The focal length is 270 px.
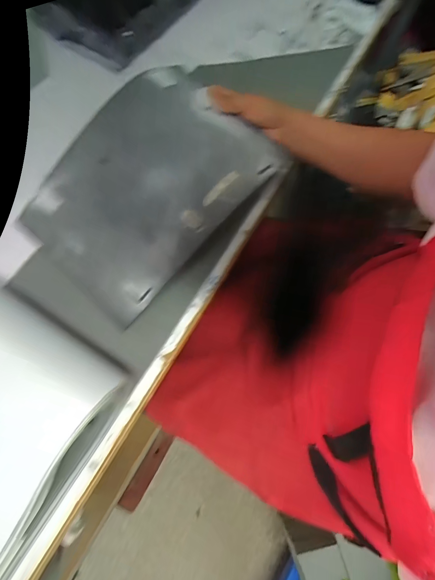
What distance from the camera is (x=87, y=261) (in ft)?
1.212

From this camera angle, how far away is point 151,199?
346 millimetres

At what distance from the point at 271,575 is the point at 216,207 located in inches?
47.65

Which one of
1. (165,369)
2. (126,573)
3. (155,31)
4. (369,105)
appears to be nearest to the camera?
(165,369)

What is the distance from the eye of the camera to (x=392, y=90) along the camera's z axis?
1.980 ft

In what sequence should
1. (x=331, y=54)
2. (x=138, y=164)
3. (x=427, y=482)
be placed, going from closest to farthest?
(x=427, y=482) < (x=138, y=164) < (x=331, y=54)

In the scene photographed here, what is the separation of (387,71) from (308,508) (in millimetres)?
903

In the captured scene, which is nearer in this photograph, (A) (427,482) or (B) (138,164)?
(A) (427,482)

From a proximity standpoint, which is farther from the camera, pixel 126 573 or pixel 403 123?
pixel 126 573

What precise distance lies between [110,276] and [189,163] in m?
0.184

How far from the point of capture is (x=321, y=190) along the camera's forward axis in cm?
43.4

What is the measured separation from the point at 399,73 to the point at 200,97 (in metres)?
0.569

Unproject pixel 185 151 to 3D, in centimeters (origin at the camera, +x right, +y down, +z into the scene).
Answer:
(-4.2, -18.1, 35.3)

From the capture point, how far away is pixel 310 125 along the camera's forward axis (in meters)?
0.373

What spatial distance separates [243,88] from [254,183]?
0.403m

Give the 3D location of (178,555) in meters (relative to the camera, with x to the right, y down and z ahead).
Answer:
(-0.132, 0.905, 0.919)

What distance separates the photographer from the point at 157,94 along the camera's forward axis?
1.138 ft

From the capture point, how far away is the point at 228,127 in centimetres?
36.5

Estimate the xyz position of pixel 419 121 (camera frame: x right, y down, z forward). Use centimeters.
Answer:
(43.9, -36.6, 58.5)

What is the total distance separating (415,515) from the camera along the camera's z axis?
163 millimetres

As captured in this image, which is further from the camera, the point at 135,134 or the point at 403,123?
the point at 403,123

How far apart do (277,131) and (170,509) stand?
118.8 cm

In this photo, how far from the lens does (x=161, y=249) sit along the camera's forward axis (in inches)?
13.77
